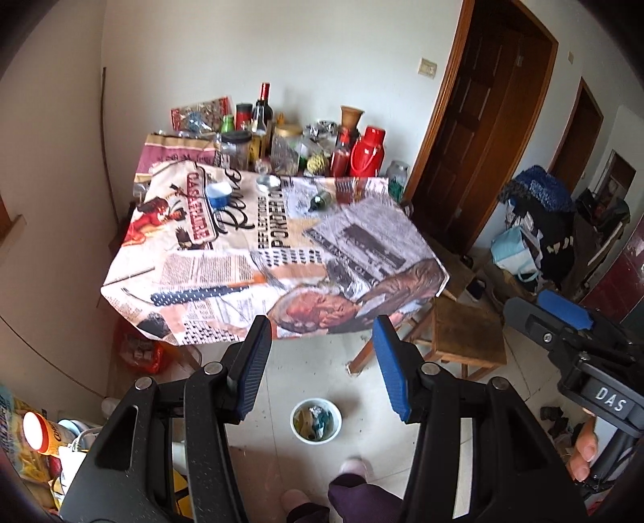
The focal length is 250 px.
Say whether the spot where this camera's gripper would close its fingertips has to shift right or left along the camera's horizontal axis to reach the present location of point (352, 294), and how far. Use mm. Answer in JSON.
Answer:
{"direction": "right", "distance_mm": 59}

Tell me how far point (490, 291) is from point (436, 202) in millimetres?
911

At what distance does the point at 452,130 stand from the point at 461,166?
0.315m

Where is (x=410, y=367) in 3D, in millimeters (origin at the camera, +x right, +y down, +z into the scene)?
(33, 41, 83)

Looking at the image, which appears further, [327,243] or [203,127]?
[203,127]

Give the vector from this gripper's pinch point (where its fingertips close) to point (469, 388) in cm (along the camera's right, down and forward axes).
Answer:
(5.4, 1.2, -6.1)

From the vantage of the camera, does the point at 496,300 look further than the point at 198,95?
Yes

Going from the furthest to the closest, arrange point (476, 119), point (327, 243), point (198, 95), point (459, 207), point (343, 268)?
point (459, 207) → point (476, 119) → point (198, 95) → point (327, 243) → point (343, 268)

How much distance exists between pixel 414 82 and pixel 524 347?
1.795 metres

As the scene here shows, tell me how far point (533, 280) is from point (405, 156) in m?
1.091

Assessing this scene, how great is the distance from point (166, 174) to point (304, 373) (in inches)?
37.17

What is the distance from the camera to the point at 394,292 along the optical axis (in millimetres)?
516

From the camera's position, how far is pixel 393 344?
0.096 m

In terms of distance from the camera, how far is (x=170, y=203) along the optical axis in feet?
1.789

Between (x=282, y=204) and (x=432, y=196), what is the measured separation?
5.941ft

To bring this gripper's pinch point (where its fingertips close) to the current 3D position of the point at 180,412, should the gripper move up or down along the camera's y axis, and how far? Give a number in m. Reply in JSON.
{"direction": "down", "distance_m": 0.019}

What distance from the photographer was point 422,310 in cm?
132.6

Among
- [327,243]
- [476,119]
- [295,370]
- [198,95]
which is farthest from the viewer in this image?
[476,119]

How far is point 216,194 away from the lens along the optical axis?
562mm

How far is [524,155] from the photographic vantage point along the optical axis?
1.184 meters

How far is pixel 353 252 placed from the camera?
54.2 centimetres

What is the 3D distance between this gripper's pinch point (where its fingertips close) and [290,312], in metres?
0.373

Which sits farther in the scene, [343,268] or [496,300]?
[496,300]

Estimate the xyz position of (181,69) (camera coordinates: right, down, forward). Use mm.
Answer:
(-541, -728, 619)

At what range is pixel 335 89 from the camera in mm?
837

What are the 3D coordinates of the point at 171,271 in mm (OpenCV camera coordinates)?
(-295, 24, 418)

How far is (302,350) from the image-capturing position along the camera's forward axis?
1.101m
